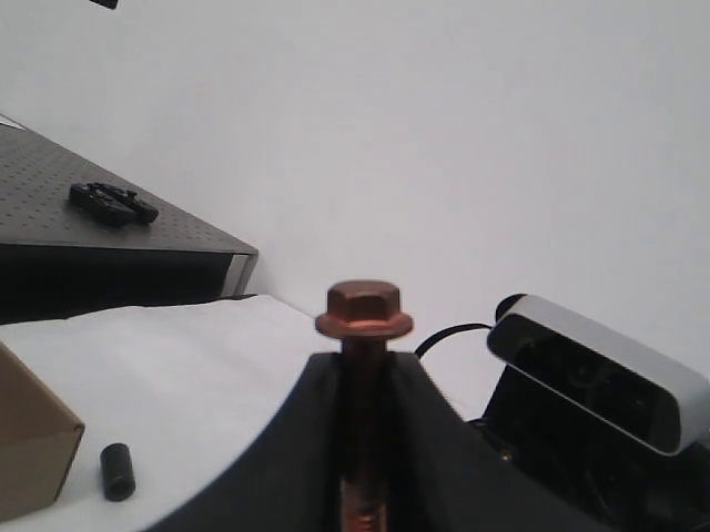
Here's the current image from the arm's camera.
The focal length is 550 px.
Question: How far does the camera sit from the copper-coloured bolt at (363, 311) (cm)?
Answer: 11

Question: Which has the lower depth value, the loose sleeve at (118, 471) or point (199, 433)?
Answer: loose sleeve at (118, 471)

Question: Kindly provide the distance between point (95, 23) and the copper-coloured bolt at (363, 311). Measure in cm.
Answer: 115

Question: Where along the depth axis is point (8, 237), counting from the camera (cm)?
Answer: 51

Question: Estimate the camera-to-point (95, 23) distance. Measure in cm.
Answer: 106

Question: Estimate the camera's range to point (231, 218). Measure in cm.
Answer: 93

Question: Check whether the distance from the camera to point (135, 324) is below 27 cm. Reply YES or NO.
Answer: NO

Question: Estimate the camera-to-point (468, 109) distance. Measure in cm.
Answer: 77

